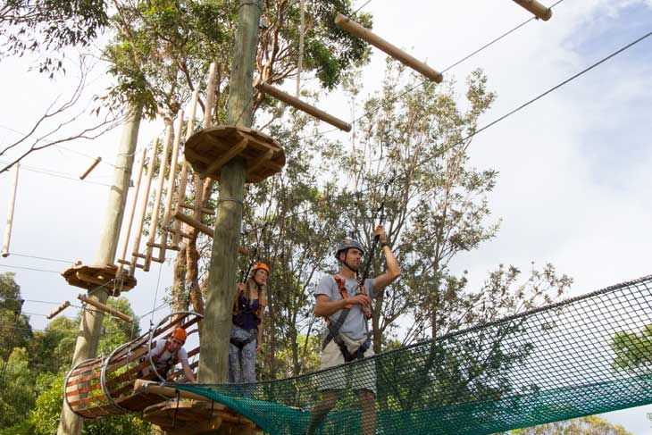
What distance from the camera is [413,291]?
1019cm

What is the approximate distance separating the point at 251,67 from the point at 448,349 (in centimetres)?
303

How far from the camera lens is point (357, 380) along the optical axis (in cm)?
312

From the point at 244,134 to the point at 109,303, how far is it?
726 inches

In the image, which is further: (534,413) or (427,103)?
(427,103)

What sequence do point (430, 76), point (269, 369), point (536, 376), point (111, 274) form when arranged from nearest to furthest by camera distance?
point (536, 376) → point (430, 76) → point (111, 274) → point (269, 369)

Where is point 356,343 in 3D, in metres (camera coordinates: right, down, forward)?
(0.15, 0.62, 3.41)

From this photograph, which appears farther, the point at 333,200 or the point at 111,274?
the point at 333,200

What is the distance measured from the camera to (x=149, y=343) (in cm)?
488

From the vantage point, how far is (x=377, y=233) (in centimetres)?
366

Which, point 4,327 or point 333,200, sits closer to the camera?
point 333,200

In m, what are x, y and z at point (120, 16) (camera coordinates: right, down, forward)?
(-3.07, -2.99, 10.34)

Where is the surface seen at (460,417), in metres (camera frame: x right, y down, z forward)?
(0.59, 0.88, 3.04)

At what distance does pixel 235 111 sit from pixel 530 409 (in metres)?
2.98

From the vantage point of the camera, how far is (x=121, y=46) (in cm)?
1013

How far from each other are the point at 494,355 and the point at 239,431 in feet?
6.77

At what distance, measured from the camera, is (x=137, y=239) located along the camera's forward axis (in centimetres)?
666

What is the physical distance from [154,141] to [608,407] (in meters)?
6.02

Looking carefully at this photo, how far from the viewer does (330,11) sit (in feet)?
35.3

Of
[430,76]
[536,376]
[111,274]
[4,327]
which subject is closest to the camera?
[536,376]

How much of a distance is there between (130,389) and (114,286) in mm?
3101

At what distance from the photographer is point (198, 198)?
6.57 metres

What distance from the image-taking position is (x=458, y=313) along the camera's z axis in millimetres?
10203
